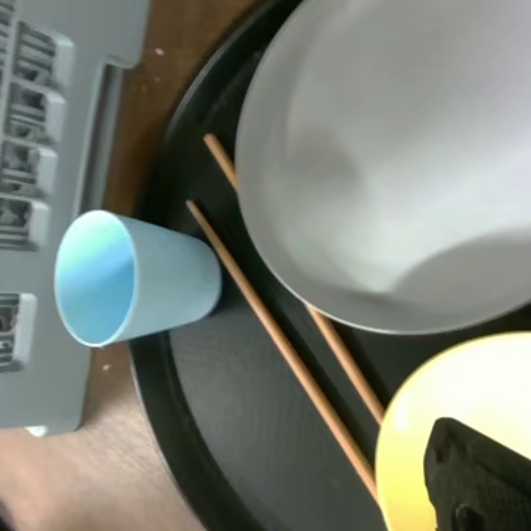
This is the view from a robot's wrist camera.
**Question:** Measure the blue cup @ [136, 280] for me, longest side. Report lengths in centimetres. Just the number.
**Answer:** 10.3

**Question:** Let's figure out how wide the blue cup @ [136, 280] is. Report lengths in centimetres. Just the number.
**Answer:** 6.4

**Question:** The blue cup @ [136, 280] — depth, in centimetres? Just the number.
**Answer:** 24.6

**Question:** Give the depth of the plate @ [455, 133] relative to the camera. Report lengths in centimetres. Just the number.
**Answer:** 22.1

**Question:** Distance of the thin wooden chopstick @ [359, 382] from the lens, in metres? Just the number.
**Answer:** 0.246

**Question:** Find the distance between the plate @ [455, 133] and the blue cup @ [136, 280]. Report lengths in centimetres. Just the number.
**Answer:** 16.8

